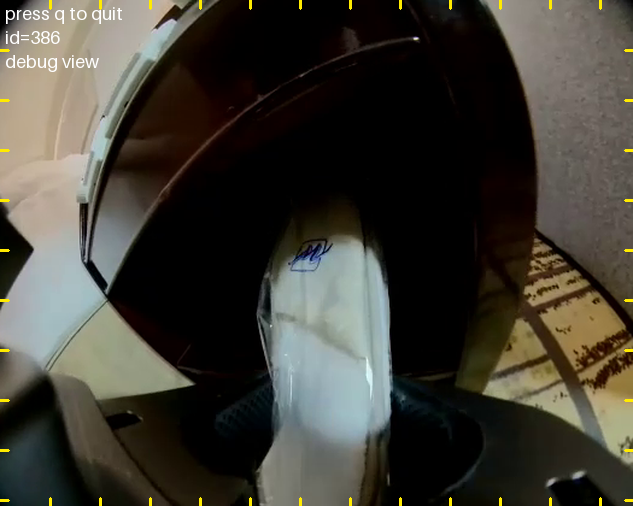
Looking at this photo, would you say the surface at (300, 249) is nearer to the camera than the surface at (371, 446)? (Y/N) N.
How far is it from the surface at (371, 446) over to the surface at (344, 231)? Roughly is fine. 105 millimetres.
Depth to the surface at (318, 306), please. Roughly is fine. 89 millimetres.
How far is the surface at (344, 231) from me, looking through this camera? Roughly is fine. 102 millimetres.
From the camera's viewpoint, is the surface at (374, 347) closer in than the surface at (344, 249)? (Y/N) Y.
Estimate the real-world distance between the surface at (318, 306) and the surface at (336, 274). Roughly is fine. 19 millimetres.
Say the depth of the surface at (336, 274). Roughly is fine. 93 millimetres.
